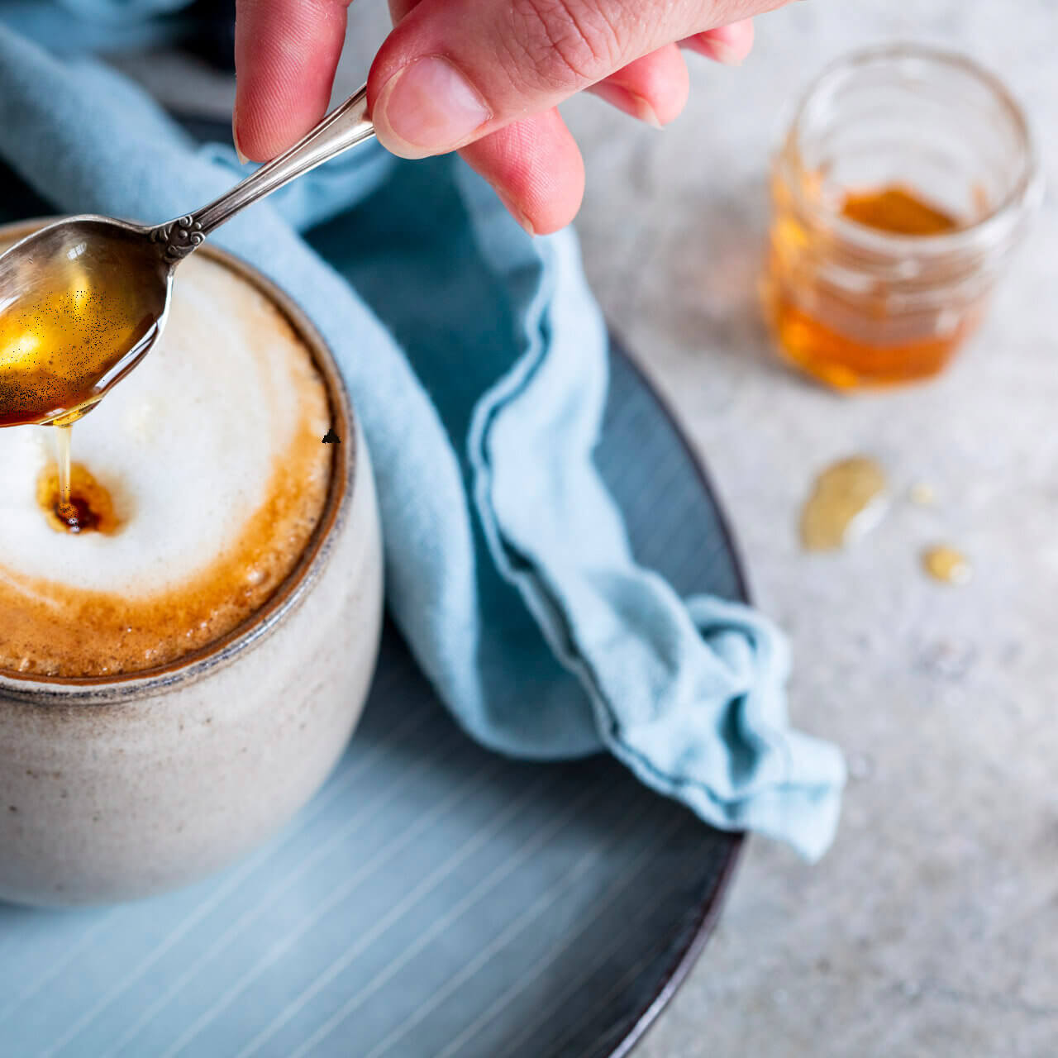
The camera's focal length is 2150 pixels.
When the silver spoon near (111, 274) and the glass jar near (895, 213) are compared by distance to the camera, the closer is the silver spoon.
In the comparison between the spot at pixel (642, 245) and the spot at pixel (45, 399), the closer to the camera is the spot at pixel (45, 399).
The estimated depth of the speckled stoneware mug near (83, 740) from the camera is 11.3 inches.
